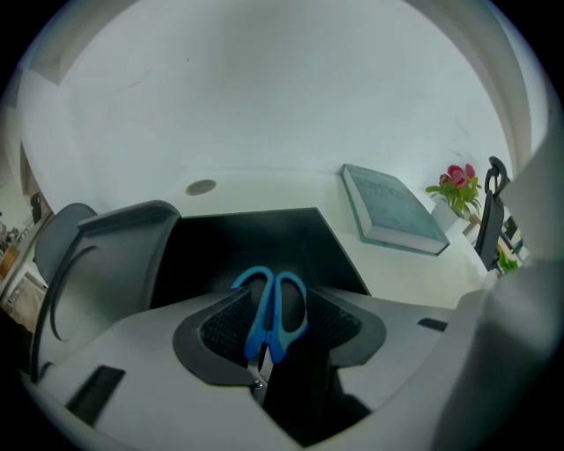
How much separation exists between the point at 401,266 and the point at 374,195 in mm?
123

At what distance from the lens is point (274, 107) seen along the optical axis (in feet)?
0.766

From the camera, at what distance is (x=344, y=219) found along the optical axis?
0.205 metres

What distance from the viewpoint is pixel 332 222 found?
19.9cm

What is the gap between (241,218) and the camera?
0.111 m

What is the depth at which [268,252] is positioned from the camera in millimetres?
146

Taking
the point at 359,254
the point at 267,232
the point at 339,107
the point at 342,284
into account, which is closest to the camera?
the point at 342,284

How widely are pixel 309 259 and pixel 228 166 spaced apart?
1.026ft

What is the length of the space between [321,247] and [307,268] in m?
0.030

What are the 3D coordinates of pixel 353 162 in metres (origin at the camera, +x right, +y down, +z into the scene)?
(0.197, -0.169, 0.320)

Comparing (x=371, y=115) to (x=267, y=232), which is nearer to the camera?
(x=267, y=232)

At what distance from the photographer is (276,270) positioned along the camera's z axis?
0.132m

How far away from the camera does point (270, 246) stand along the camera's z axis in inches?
5.70

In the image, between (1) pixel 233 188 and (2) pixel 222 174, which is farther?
(2) pixel 222 174

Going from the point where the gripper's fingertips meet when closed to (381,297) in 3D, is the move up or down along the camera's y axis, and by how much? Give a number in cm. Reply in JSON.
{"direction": "down", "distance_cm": 2.8}

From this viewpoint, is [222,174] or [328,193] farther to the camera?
[222,174]

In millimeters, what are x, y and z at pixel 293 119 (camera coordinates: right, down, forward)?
(27, -235, 252)

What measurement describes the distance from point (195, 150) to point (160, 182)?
0.181m

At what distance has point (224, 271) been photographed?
0.127m

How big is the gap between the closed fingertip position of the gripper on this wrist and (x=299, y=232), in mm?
54

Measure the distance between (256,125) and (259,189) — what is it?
0.157m

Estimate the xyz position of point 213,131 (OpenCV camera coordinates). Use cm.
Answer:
(-16.2, -22.0, 25.7)

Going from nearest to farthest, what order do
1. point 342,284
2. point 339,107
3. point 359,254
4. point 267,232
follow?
1. point 342,284
2. point 267,232
3. point 359,254
4. point 339,107

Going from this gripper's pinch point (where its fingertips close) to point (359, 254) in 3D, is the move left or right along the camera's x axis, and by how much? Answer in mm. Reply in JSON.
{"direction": "right", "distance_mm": 93}

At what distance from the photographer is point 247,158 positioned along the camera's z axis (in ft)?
1.019

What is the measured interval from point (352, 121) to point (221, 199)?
1.129ft

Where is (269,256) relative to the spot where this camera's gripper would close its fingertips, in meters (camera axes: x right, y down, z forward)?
(-0.022, -0.018, 0.032)
